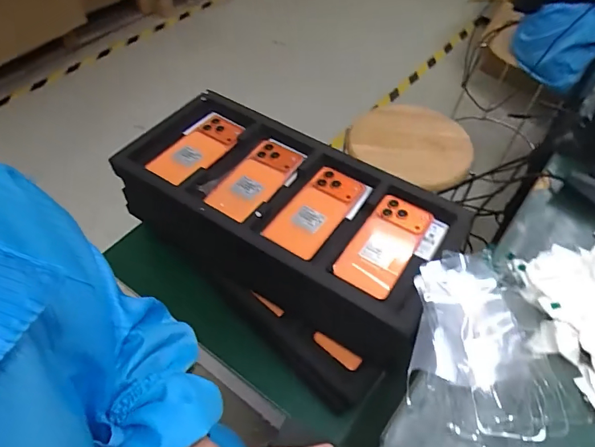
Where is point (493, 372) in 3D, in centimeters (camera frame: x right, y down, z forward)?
(18.0, 13.7, 40.0)

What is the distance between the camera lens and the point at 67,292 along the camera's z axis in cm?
26.1

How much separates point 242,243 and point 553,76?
989 mm

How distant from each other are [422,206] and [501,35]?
1.024 meters

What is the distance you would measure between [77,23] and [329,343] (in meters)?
1.590

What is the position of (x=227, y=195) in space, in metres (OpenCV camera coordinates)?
(-0.097, -0.039, 0.608)

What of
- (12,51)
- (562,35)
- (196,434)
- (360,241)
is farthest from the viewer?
(12,51)

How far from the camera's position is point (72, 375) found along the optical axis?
274mm

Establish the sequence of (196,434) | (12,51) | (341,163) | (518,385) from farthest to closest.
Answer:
(12,51)
(341,163)
(518,385)
(196,434)

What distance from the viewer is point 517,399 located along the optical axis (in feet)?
1.255

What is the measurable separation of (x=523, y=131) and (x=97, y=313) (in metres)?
1.589

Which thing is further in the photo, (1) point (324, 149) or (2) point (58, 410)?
(1) point (324, 149)

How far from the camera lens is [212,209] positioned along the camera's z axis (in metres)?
0.584

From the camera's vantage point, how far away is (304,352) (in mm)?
620

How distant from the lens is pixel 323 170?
2.137ft

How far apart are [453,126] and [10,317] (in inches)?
40.92

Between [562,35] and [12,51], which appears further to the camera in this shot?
[12,51]

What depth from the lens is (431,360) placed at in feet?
1.336

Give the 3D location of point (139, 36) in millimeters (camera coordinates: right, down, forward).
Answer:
(-644, -762, 1776)

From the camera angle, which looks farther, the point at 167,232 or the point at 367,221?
the point at 167,232

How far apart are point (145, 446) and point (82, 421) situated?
0.051m

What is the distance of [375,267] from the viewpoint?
21.69 inches

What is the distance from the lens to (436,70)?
71.16 inches
